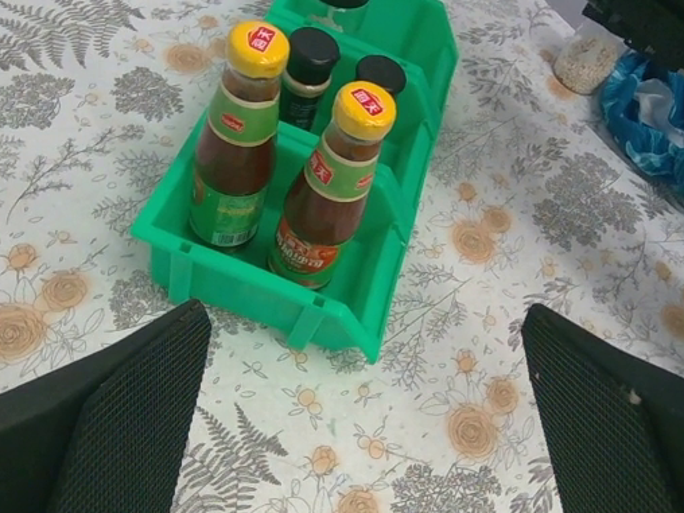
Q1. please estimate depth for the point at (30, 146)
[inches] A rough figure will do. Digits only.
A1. 18

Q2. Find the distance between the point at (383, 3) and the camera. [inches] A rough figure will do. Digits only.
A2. 22

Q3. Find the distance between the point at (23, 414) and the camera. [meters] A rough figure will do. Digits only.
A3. 0.08

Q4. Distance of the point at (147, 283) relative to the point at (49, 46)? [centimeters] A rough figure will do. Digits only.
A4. 24

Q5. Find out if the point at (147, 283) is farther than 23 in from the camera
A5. no

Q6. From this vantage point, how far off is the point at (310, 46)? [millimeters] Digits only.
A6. 438

